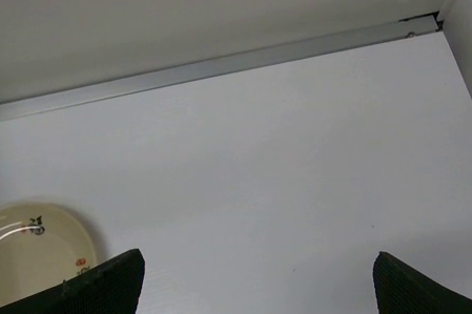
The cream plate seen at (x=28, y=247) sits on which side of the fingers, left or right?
left
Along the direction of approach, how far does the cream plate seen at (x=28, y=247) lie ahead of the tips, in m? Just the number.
0.151
